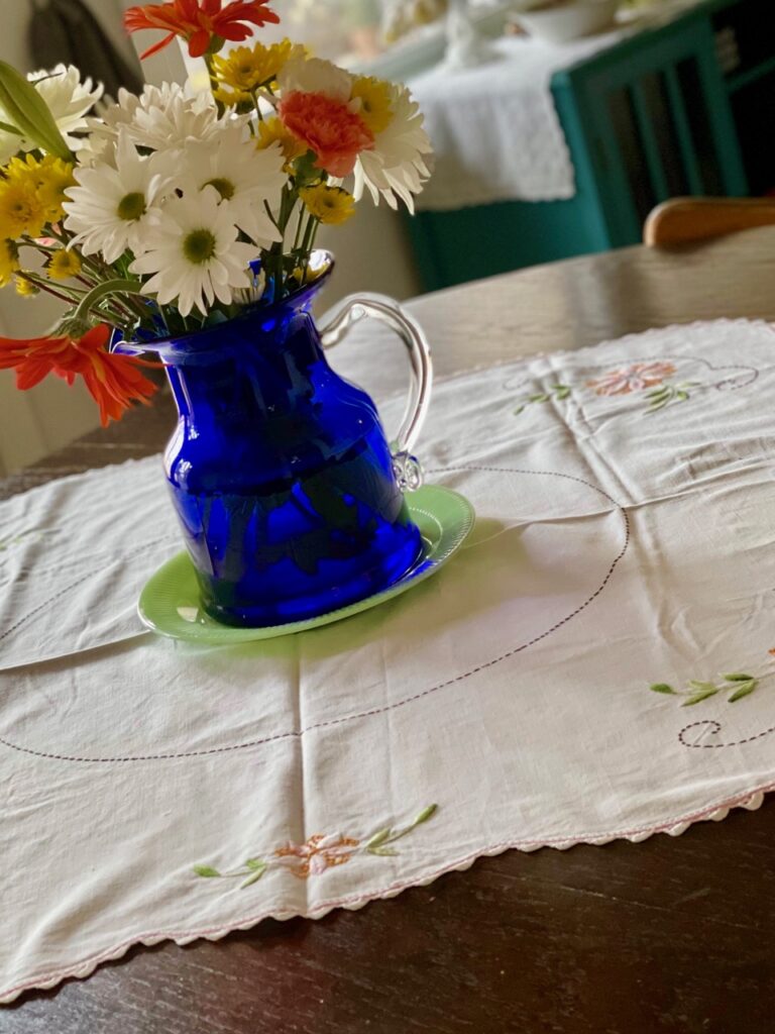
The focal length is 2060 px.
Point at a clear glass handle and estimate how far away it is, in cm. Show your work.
Location: (418, 364)
Opposite edges: (368, 294), (422, 482)
Size in the image = √((422 − 368)² + (482 − 294)²) = 196 px
Physical size ≈ 12.0 cm
Depth = focal length × physical size ÷ size in the image = 2060 × 12.0 ÷ 196 = 126.1 cm
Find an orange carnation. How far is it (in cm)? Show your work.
Location: (327, 129)
Opposite edges: (286, 96), (356, 157)
Size in the image = √((356 − 286)² + (157 − 96)²) = 93 px
Physical size ≈ 5.0 cm
Depth = focal length × physical size ÷ size in the image = 2060 × 5.0 ÷ 93 = 110.8 cm
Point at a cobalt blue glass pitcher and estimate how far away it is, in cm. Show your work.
Location: (292, 460)
Opposite edges: (298, 618), (316, 252)
Size in the image = √((316 − 298)² + (618 − 252)²) = 366 px
Physical size ≈ 21.0 cm
Depth = focal length × physical size ÷ size in the image = 2060 × 21.0 ÷ 366 = 118.2 cm
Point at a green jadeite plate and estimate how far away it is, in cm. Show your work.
Location: (197, 625)
Opposite edges: (146, 625), (472, 525)
Size in the image = √((472 − 146)² + (625 − 525)²) = 341 px
Physical size ≈ 21.2 cm
Depth = focal length × physical size ÷ size in the image = 2060 × 21.2 ÷ 341 = 128.1 cm
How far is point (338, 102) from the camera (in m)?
1.110
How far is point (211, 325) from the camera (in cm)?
113.5
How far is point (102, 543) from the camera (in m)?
1.453
